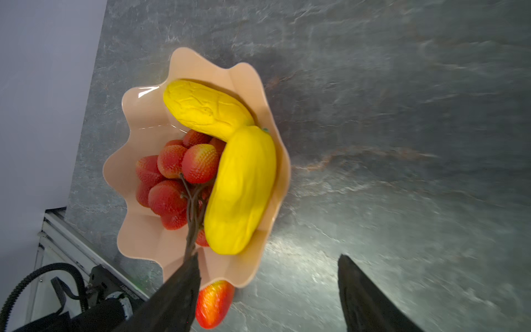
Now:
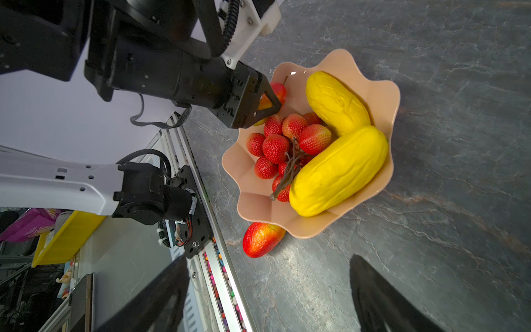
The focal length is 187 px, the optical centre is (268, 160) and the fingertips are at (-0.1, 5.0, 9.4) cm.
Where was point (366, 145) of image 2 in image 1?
[243, 154]
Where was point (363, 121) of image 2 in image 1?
[241, 118]
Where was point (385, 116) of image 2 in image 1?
[257, 101]
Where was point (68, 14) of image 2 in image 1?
out of view
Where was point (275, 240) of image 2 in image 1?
[228, 293]
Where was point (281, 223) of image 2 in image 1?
[221, 275]
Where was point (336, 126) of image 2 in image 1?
[218, 135]
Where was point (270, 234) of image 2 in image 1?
[219, 289]
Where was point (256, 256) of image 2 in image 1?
[219, 321]
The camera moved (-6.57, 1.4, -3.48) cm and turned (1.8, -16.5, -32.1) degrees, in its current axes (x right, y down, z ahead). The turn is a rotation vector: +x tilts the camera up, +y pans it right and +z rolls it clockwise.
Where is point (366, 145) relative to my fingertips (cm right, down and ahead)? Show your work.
Match in image 1: (243, 154)
Lens distortion: small
Without the rotation = (243, 154) rotated by (-1.8, 16.5, 32.1) degrees = (300, 162)
Parallax in x = 300 - 366 = -66 px
Pixels from centre = 300 - 268 = 32 px
Depth = (focal length * move right - pixels from centre * move ahead) / parallax = (187 * (-6.57) - 32 * (-3.48)) / (-66) = (-1228.59 - (-111.36)) / (-66) = -1117.23 / (-66) = 16.9 cm
Right of the camera = (x - centre x) * depth / focal length = (366 - 268) * 16.9 / 187 = 8.9 cm
Down from the camera = (y - centre y) * depth / focal length = (145 - 160) * 16.9 / 187 = -1.4 cm
From the fingertips = (right, down, depth) - fingertips = (8.9, -1.4, 16.9) - (-0.1, 5.0, 9.4) = (9.0, -6.4, 7.5) cm
Between the fingers? no
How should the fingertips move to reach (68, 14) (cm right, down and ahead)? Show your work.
Match in image 1: out of view, so can't triangulate
Depth: about 11.8 cm
Right of the camera: about -12.7 cm
Down from the camera: about -8.6 cm
From the fingertips = (right, down, depth) - fingertips = (-12.7, -8.6, 11.8) - (-0.1, 5.0, 9.4) = (-12.6, -13.6, 2.4) cm
Between the fingers? no
